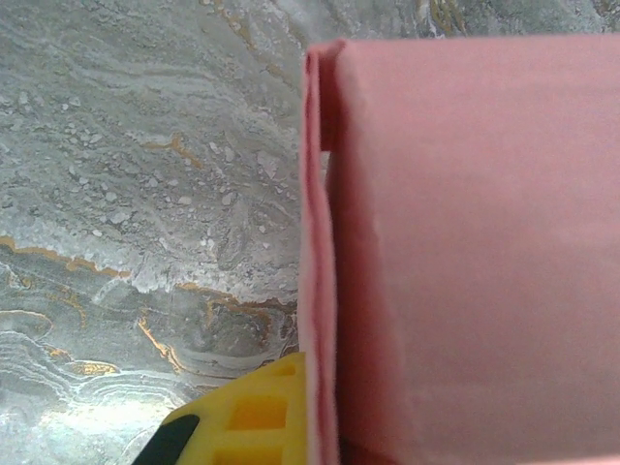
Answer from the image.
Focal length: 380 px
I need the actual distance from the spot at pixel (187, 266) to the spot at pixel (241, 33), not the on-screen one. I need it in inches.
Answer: Roughly 3.5 inches in a straight line.
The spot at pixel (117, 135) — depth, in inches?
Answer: That's 5.1 inches.
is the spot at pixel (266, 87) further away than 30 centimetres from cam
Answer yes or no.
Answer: no
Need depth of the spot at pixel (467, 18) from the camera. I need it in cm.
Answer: It's roughly 18.0 centimetres from the lens.
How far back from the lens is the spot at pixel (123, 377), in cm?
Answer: About 14.1 centimetres.
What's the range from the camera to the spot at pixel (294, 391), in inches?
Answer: Its depth is about 2.8 inches.
